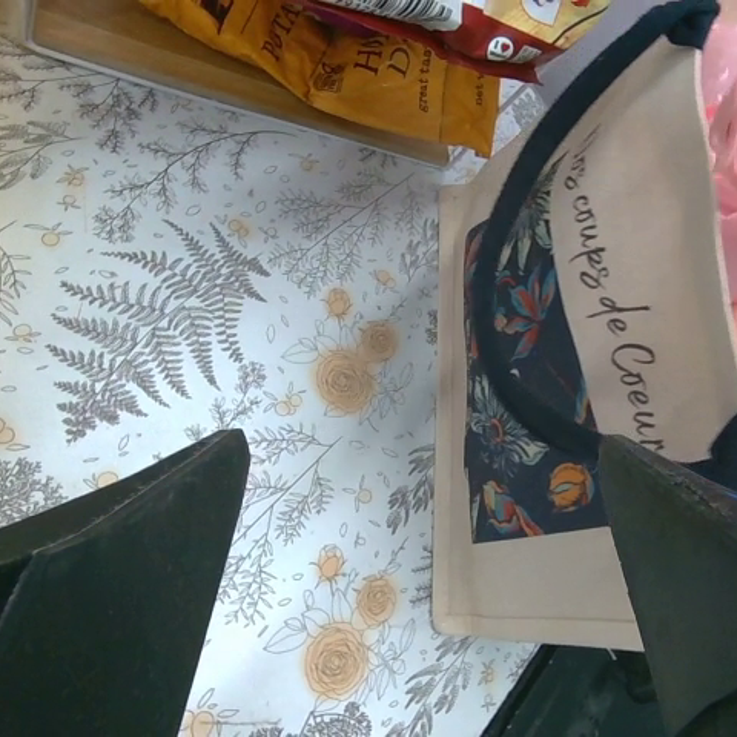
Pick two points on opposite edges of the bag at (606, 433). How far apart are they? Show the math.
Real span ≈ 28.8 cm
Endpoints: (602, 645), (614, 42)
Span in the image = sqrt((614 - 602)^2 + (645 - 42)^2) = 603 px
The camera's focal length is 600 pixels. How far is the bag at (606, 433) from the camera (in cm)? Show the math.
Depth = focal length * real span / span in the image = 600 * 28.8 / 603 = 28.7 cm
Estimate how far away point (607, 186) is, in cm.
28.9
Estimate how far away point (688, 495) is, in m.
0.103
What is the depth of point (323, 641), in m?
0.350
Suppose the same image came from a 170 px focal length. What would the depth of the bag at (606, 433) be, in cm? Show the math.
Depth = focal length * real span / span in the image = 170 * 28.8 / 603 = 8.1 cm
